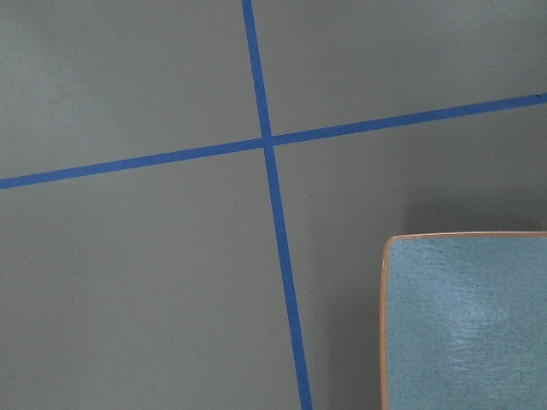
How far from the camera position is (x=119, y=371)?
371 mm

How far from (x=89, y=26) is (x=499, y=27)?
1.393ft

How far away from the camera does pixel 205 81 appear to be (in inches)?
15.98

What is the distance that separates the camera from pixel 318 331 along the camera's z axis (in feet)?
1.204

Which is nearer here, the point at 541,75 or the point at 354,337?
the point at 354,337

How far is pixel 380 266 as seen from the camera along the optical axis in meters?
0.372

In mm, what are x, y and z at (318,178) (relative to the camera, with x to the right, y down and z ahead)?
(44, -27, 387)

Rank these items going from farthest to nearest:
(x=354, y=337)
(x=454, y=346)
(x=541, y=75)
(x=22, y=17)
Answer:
1. (x=22, y=17)
2. (x=541, y=75)
3. (x=354, y=337)
4. (x=454, y=346)

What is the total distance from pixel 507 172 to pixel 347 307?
0.657 ft

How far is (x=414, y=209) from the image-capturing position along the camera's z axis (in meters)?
0.378

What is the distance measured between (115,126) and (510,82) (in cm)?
39.7

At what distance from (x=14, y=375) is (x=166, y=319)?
15.5 centimetres

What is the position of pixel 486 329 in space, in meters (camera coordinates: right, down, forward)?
(0.168, 0.097, 0.312)

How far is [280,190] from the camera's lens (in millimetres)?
387

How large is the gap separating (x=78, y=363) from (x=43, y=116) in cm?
25.0

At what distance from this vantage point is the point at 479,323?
1.025 ft

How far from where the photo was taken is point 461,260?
31.4cm

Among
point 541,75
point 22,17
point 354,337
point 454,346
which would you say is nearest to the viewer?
point 454,346

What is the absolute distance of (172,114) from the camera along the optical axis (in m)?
0.403

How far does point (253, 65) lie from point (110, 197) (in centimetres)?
19.6

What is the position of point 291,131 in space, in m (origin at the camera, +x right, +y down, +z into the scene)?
(0.018, -0.075, 0.395)

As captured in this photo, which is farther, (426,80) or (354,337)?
(426,80)

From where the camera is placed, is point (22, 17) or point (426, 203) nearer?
point (426, 203)
